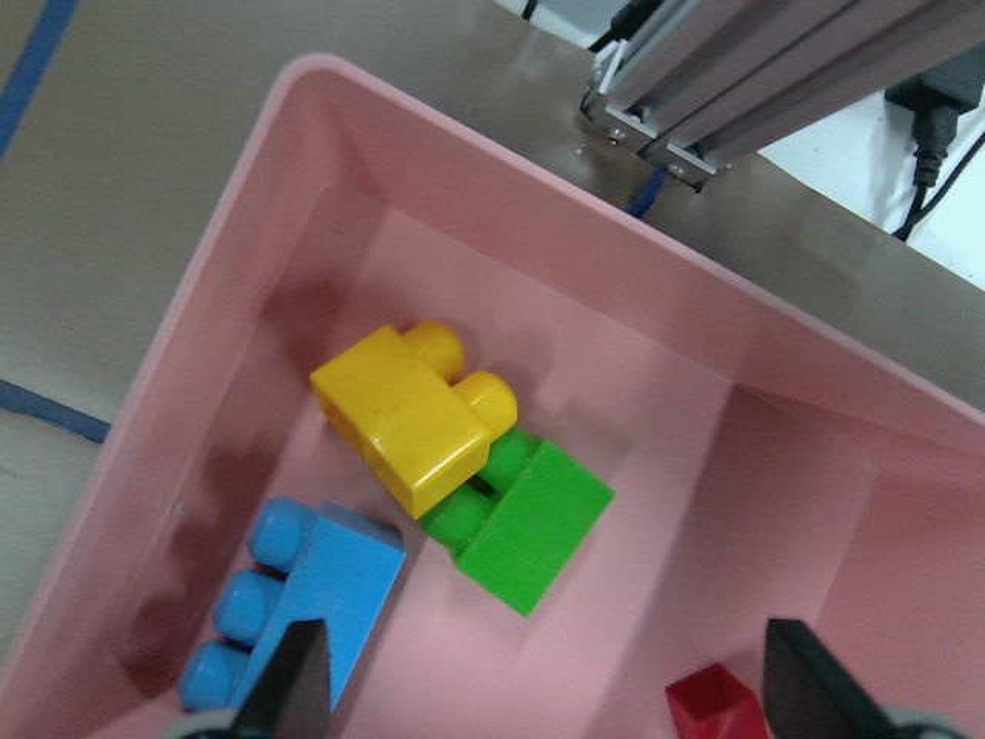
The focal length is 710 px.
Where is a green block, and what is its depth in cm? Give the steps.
Position in the image: (514, 535)
Endpoints: (470, 574), (562, 449)
Apparent size = sqrt((562 - 470)**2 + (574 - 449)**2) = 155 px
Physical size ~ 6.4 cm
Distance = focal length * physical size / apparent size = 710 * 6.4 / 155 = 29.3 cm
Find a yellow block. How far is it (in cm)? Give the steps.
Position in the image: (425, 431)
Endpoints: (364, 339), (476, 470)
Apparent size = sqrt((476 - 364)**2 + (470 - 339)**2) = 172 px
Physical size ~ 7.0 cm
Distance = focal length * physical size / apparent size = 710 * 7.0 / 172 = 28.9 cm
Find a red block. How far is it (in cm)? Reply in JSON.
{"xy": [713, 707], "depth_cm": 33.1}
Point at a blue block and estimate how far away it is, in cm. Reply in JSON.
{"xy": [340, 561], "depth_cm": 28.5}
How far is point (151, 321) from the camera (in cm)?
30.0
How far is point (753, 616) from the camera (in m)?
0.36
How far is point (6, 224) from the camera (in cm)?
28.8
